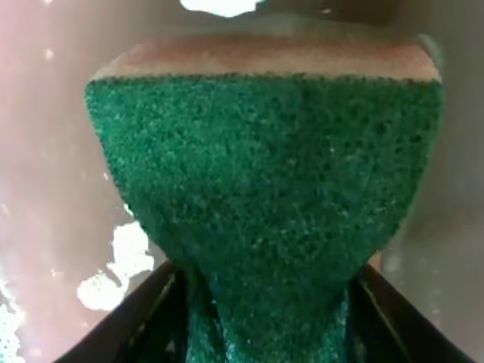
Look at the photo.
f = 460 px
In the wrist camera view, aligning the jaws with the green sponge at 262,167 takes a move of 0.00m left and 0.03m up.
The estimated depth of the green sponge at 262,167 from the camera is 0.08m.
